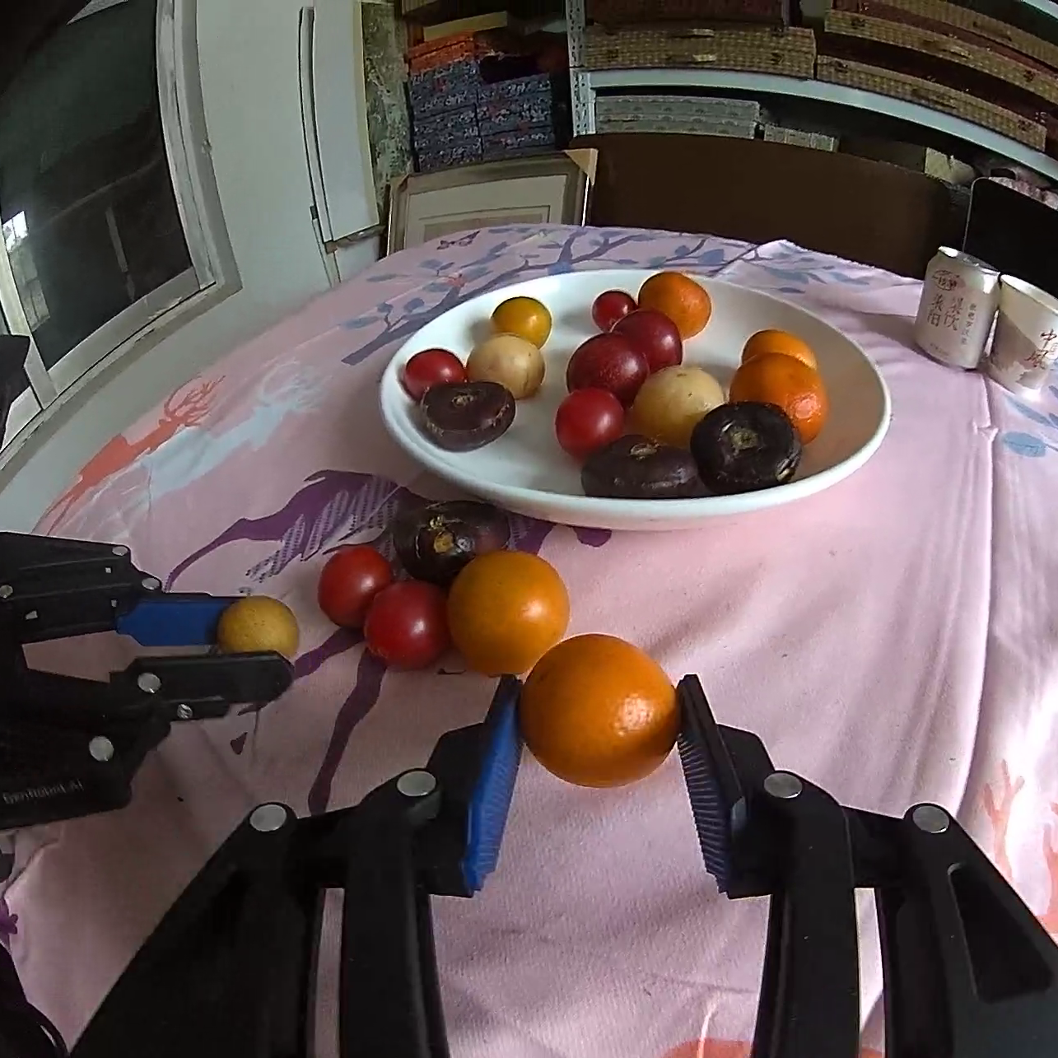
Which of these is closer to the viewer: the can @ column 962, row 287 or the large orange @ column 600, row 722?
large orange
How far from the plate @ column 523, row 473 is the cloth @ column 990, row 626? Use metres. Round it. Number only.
0.21
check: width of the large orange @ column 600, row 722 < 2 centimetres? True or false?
False.
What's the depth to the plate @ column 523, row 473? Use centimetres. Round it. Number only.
21
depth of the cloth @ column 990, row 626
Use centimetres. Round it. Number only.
16
